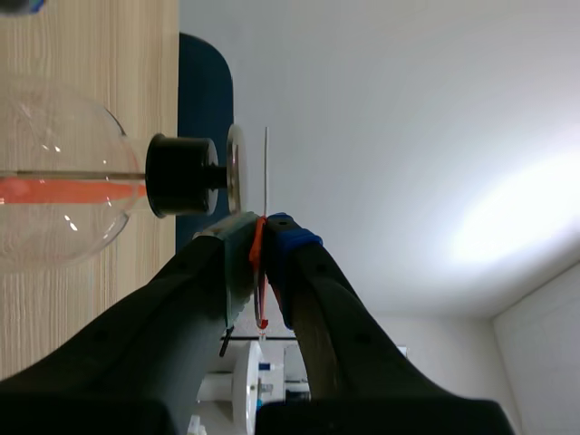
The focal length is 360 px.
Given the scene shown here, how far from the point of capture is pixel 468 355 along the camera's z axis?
2.511 metres

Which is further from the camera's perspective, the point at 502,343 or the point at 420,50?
the point at 502,343

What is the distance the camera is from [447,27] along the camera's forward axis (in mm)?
957

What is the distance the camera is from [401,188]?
57.32 inches

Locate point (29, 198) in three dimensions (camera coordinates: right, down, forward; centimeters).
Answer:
(-10.5, -0.7, 13.8)

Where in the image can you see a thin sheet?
(265, 173)

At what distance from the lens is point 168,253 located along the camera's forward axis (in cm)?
52.1

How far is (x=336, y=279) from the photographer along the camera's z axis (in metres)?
0.087

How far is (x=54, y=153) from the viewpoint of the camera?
0.145 m

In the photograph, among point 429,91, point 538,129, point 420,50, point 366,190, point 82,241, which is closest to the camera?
point 82,241

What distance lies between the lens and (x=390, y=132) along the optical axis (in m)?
1.237

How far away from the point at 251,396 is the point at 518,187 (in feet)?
6.082

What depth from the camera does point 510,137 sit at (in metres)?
1.238

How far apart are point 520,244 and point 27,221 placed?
2.067 meters

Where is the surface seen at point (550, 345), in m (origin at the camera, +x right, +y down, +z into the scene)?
(1.508, 0.770, 2.064)

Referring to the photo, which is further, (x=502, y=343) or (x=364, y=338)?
(x=502, y=343)

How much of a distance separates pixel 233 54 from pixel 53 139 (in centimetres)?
98.1

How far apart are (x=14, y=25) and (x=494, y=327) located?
302.4cm

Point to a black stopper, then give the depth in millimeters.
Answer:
(177, 175), 151 millimeters
